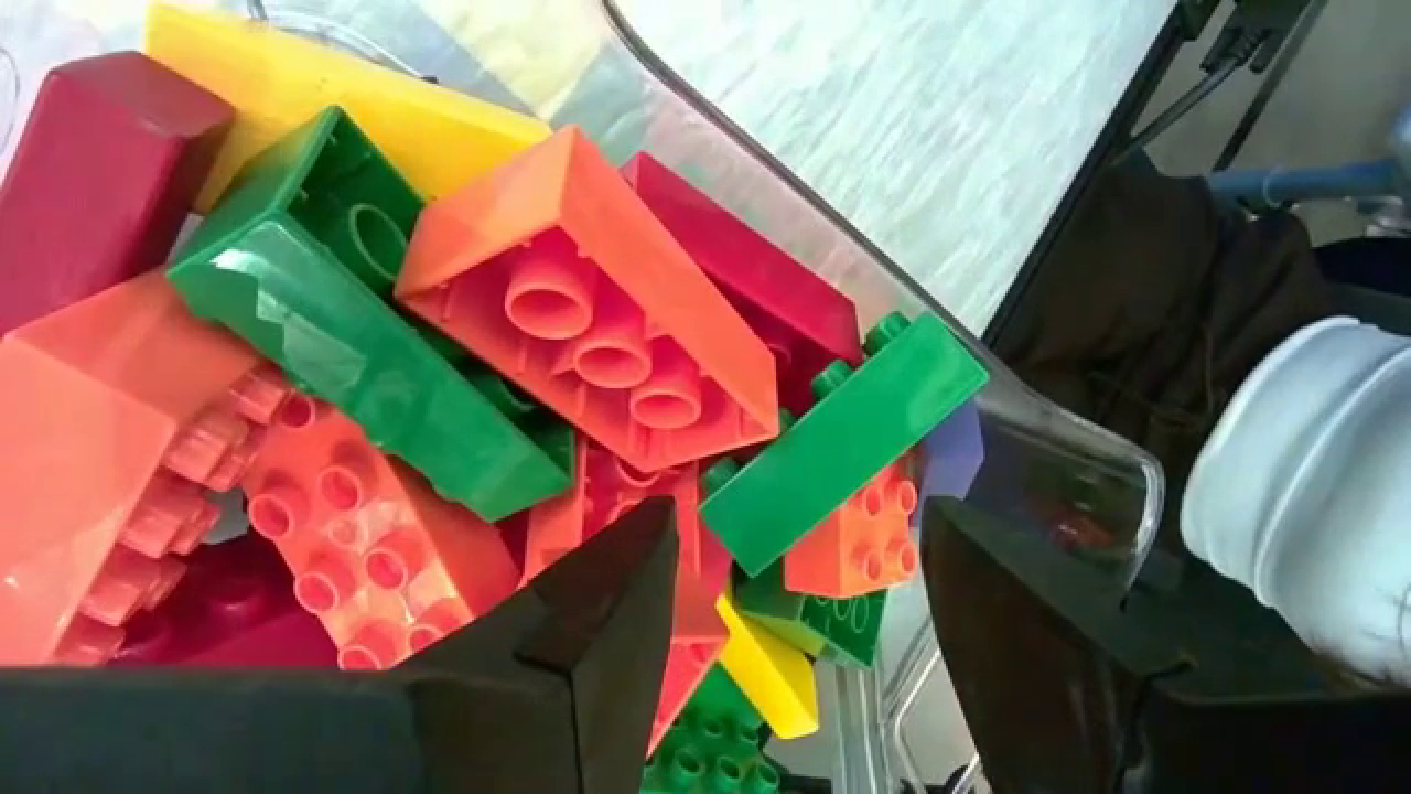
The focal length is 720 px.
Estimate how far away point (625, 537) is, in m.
0.089
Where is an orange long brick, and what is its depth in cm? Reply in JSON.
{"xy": [139, 395], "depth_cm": 8.6}
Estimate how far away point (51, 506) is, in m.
0.090
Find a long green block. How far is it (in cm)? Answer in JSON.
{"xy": [830, 627], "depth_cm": 21.9}
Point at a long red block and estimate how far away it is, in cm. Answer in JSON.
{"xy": [552, 274], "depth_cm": 10.4}
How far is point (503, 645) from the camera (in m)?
0.063
